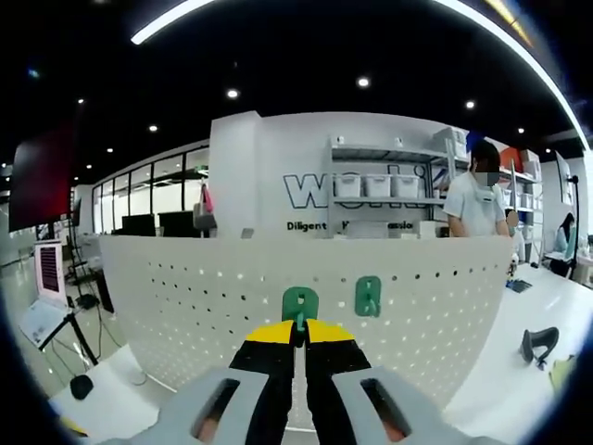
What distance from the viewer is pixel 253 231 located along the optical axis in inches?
98.92

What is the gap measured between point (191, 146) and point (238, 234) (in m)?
2.30

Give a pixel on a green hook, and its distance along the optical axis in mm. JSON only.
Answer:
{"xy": [299, 303], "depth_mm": 126}

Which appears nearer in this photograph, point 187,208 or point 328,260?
point 328,260

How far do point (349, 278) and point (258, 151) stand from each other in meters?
2.69

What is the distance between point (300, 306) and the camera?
0.411ft

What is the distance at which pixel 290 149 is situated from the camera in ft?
8.43

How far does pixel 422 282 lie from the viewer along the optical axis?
16.7 cm

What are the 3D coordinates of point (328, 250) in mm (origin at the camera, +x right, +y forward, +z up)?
(27, 178, -20)

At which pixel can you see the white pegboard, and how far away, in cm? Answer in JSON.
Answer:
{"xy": [231, 307], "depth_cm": 20.1}

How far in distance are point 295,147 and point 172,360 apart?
269.4cm

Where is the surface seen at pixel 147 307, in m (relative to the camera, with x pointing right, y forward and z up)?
(-0.250, 0.232, -0.129)

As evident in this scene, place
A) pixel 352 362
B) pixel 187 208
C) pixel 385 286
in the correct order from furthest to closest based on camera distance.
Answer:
1. pixel 187 208
2. pixel 385 286
3. pixel 352 362

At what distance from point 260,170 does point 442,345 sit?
2.75 metres

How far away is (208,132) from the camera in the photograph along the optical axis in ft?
10.07

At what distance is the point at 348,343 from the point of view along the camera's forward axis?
78 mm

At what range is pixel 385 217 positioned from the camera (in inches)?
96.52

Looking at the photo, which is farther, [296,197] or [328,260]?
[296,197]

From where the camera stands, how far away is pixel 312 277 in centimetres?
18.3
